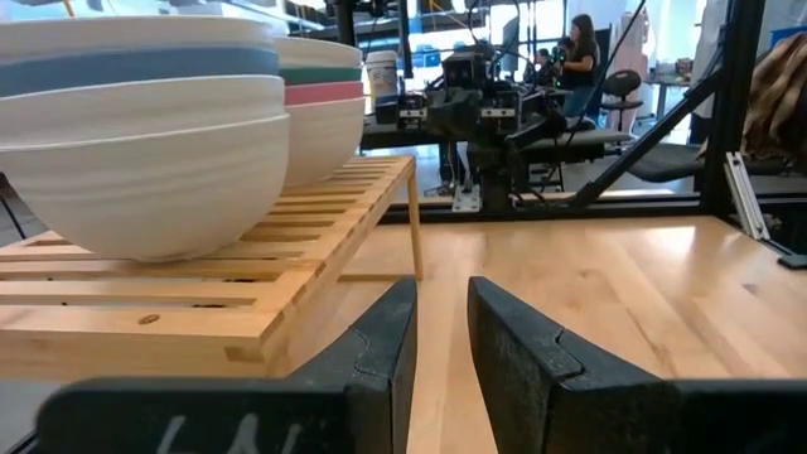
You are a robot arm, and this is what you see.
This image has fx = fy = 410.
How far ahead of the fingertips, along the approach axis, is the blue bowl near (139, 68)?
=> 8.5 centimeters
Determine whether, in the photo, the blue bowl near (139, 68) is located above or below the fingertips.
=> Above
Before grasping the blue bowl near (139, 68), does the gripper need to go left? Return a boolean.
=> True
